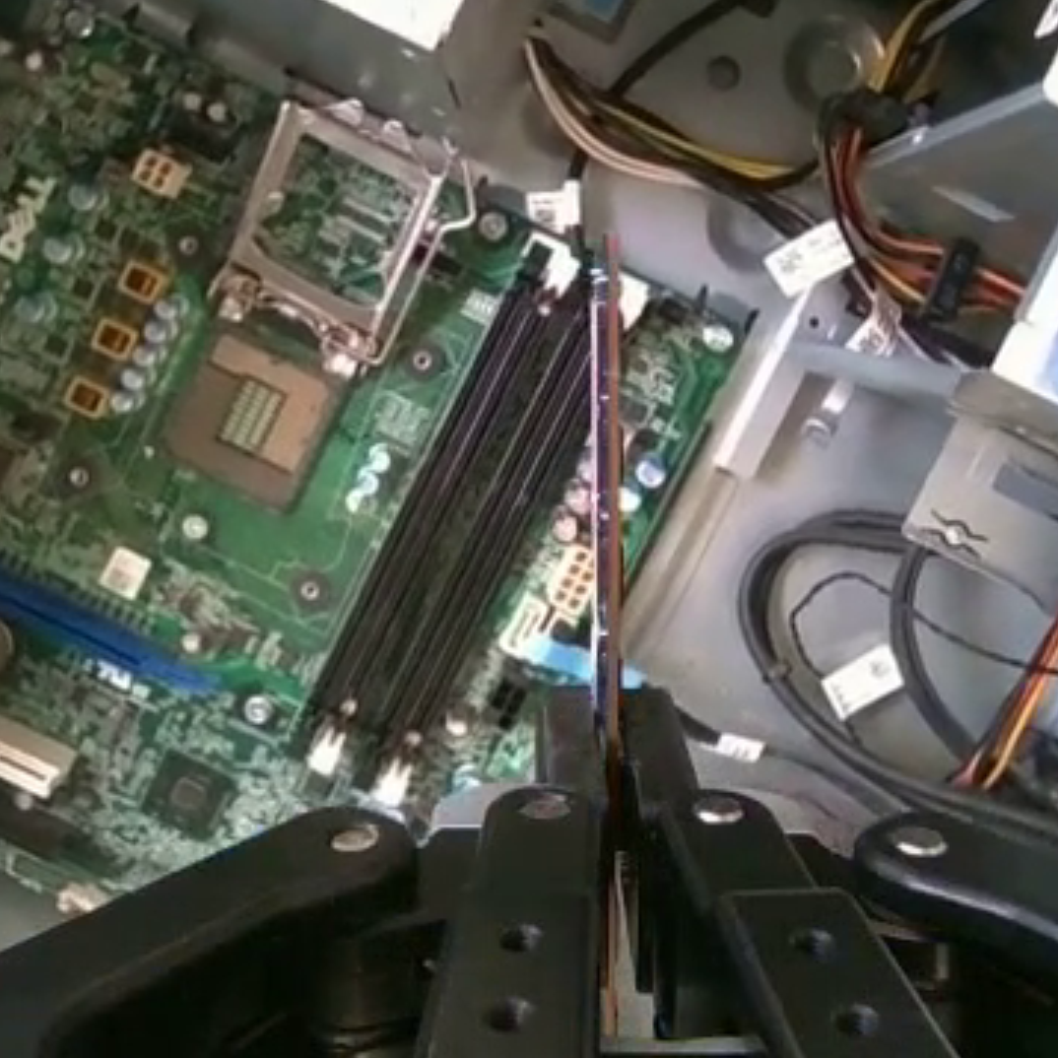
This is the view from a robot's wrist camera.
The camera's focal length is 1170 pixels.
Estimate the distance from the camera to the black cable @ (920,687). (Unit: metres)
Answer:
~0.322 meters
